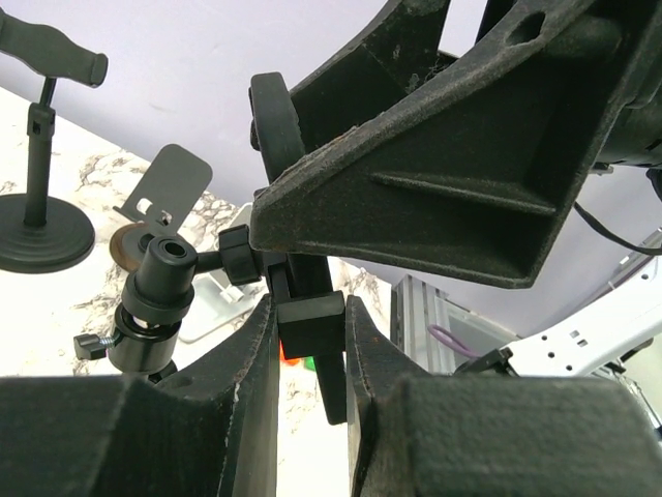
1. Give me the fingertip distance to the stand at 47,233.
406 mm.
